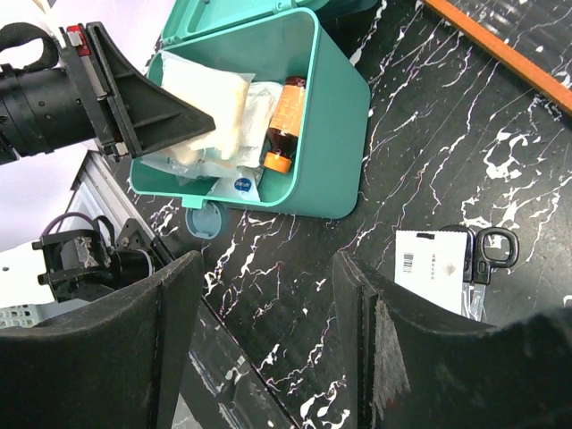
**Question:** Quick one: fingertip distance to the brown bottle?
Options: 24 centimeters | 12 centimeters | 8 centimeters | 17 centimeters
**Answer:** 24 centimeters

